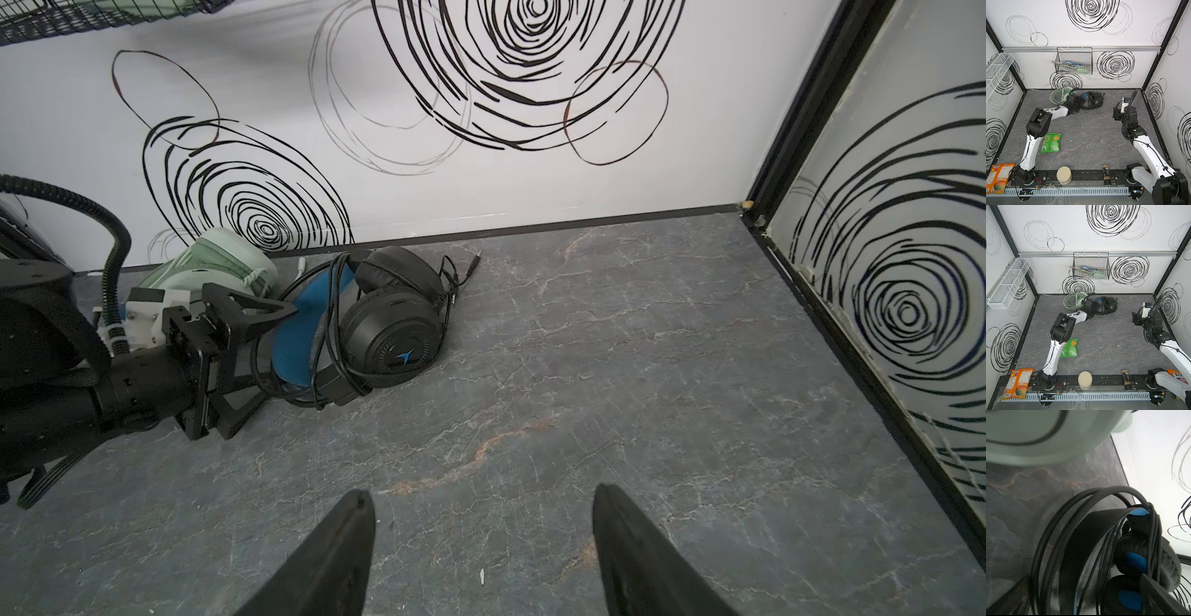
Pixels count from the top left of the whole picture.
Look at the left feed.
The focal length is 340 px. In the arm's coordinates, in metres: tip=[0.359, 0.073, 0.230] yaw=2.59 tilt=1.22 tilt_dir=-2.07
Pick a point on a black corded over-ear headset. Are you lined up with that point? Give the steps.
Black corded over-ear headset: at (386, 333)
Going straight down, the gripper lands at: (519, 595)
Gap right in the picture ≈ -0.102 m
Gap up in the picture ≈ 0.171 m
Picture right, in the arm's axes = (cos(yaw), sin(yaw)) = (cos(2.59), sin(2.59)) = (-0.852, 0.524)
Picture up, in the arm's axes = (-sin(yaw), cos(yaw)) = (-0.524, -0.852)
Move = gap right × picture right + gap up × picture up = -0.102 × (-0.852, 0.524) + 0.171 × (-0.524, -0.852) = (-0.003, -0.199) m
Target = tip + move = (0.359, 0.073) + (-0.003, -0.199) = (0.356, -0.126) m
Distance to move = √((-0.003)² + (-0.199)²) = 0.199 m
Lined up (within 0.02 m)? 0.199 ≥ 0.02, so no
